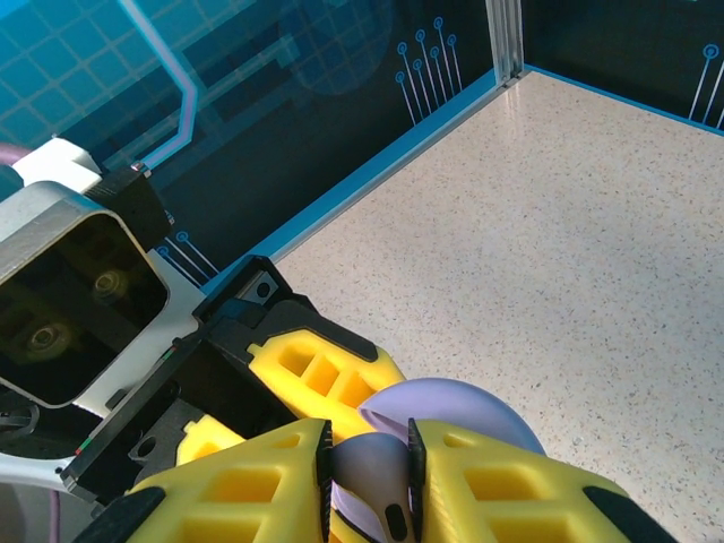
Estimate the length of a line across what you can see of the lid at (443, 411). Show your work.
Actual size ≈ 3.6 cm
Edges: (361, 405), (521, 418)
Apparent size = √((521 - 361)² + (418 - 405)²) = 161 px
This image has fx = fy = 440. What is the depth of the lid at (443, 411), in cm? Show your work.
Distance from the camera = focal length × actual size / apparent size = 440 × 3.6 / 161 = 9.8 cm
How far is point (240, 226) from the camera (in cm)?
72.3
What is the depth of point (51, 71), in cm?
48.2
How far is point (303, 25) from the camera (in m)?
0.597
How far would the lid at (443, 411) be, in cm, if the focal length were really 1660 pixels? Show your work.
Distance from the camera = focal length × actual size / apparent size = 1660 × 3.6 / 161 = 37.1 cm
